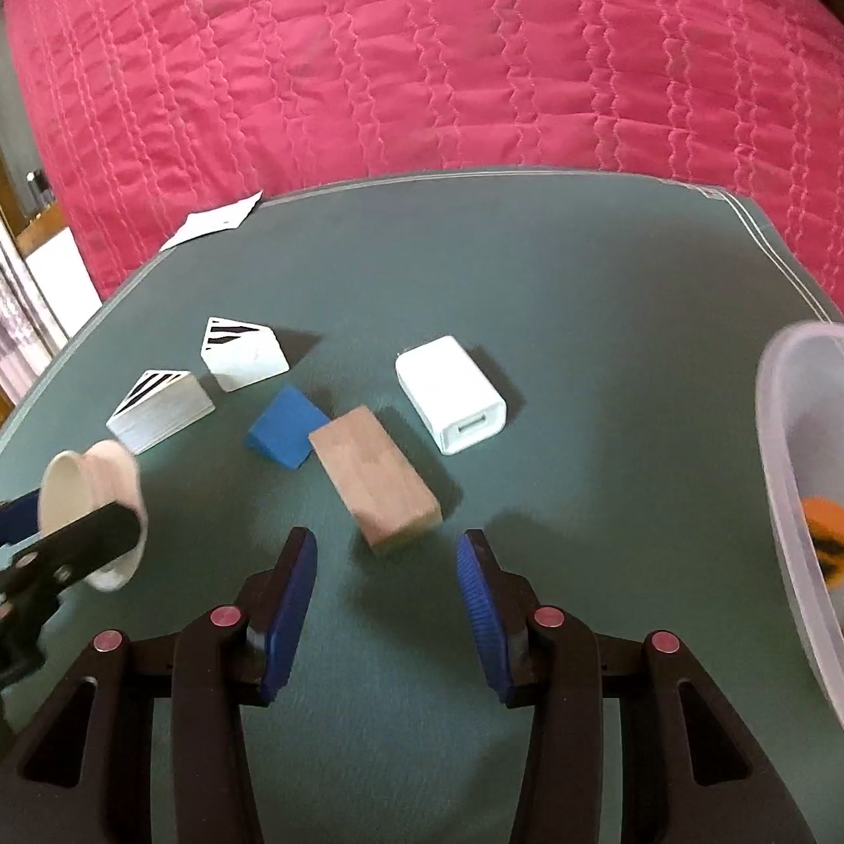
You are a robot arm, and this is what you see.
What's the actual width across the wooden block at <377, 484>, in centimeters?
3 cm
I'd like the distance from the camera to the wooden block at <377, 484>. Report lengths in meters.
0.14 m
